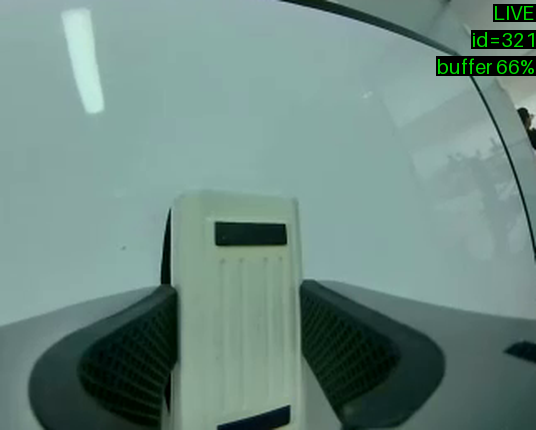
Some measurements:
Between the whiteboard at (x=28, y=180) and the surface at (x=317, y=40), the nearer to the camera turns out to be the whiteboard at (x=28, y=180).
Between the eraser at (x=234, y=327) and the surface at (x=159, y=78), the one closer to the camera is the eraser at (x=234, y=327).
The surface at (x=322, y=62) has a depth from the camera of 0.204 m.
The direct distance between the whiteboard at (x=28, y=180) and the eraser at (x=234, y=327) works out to 0.121 m.
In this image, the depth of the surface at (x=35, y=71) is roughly 0.094 m.
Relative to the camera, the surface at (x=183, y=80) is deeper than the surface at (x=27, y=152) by 0.047 m.
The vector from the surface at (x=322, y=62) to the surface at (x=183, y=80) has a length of 0.136 m.
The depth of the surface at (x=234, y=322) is 0.098 m.
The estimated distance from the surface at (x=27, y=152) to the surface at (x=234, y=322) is 0.132 m.
